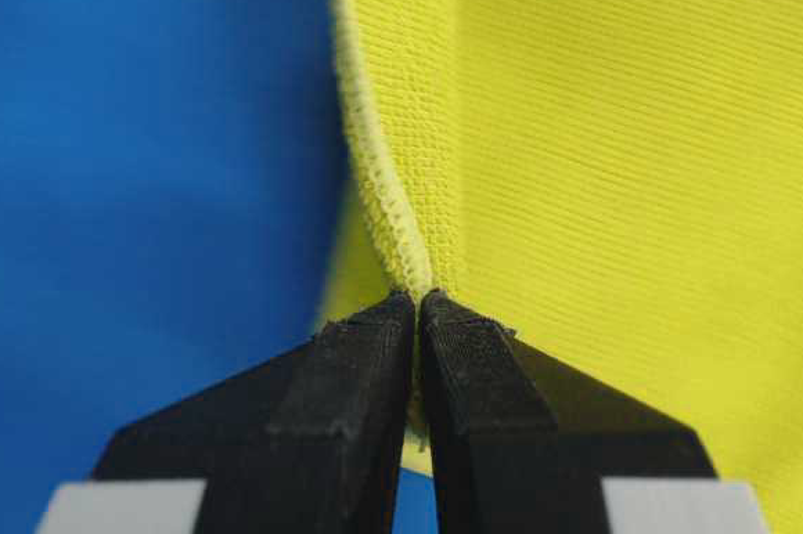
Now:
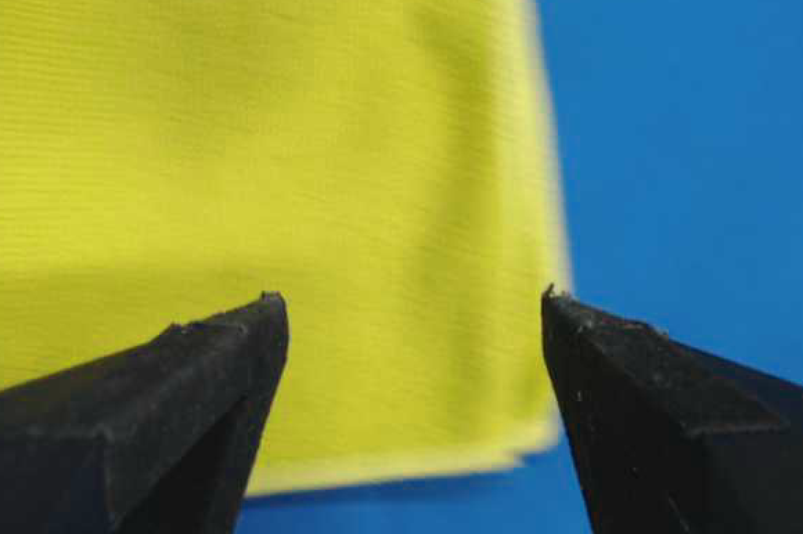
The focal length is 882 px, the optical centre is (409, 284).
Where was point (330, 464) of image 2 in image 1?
out of view
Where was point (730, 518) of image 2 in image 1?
on the gripper
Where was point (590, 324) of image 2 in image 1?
on the gripper
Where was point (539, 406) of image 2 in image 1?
out of view
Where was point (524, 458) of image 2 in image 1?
out of view
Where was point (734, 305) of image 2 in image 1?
out of view
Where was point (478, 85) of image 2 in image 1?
out of view
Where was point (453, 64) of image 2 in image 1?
out of view
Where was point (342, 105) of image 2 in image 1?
out of view
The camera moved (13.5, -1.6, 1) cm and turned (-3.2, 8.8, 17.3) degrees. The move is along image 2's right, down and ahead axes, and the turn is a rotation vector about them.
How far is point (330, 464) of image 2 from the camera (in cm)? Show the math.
Same point in image 1: out of view, so can't triangulate
Depth ≈ 22.2 cm
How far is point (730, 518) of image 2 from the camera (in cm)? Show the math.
Same point in image 1: it moves with the camera, so can't triangulate
Depth ≈ 8.8 cm
